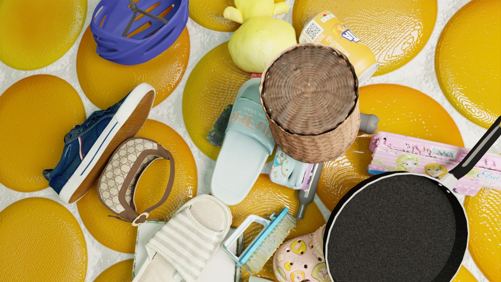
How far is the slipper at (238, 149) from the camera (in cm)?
66.1
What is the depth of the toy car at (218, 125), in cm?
71.1
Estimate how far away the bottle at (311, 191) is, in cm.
65.8
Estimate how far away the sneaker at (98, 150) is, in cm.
72.9
